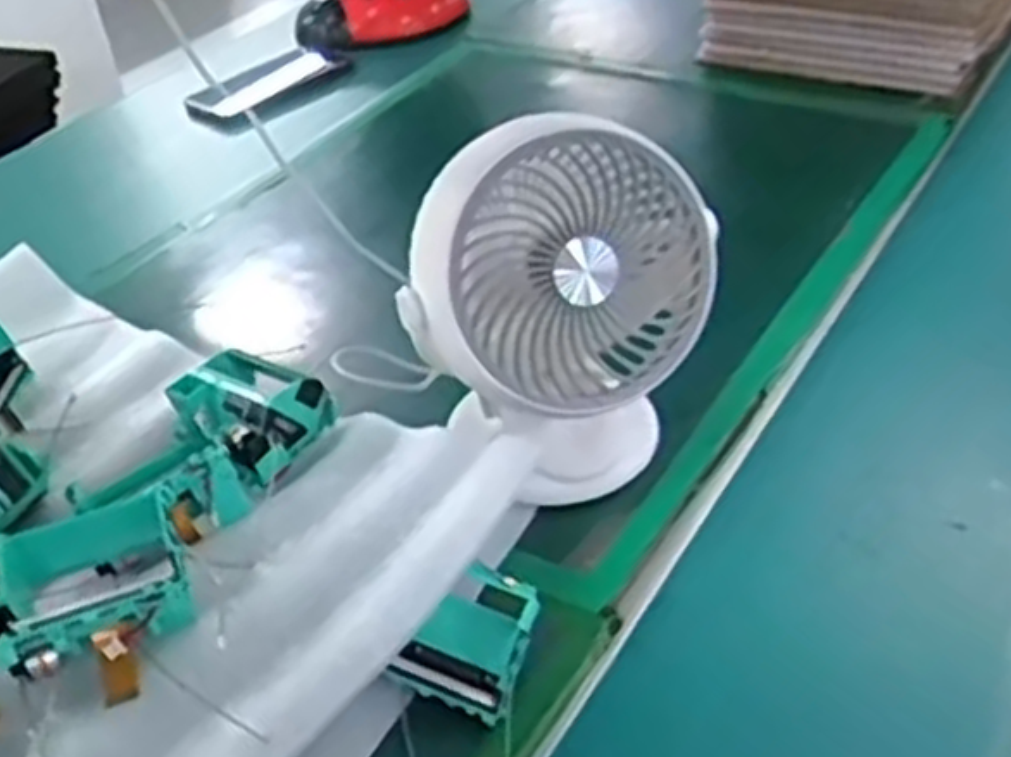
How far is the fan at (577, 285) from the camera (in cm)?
57.7
